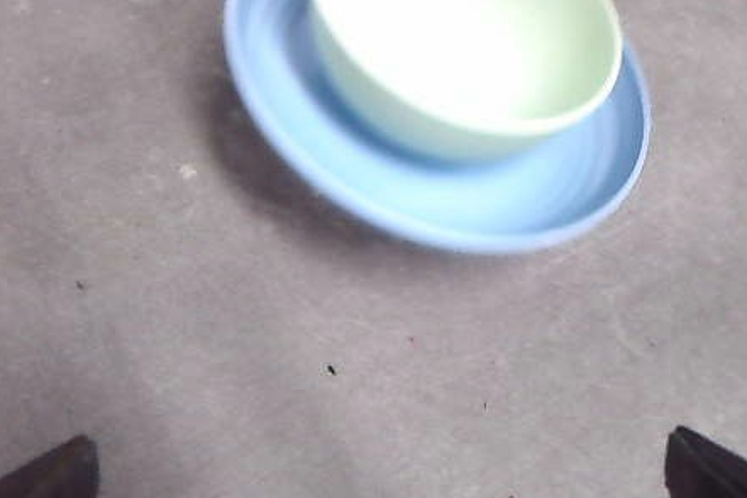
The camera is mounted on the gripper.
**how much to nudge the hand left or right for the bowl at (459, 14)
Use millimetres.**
Right 39 mm.

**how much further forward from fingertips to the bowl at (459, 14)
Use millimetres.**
Approximately 336 mm.

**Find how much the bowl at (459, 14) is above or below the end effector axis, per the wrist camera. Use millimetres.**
Up 54 mm.

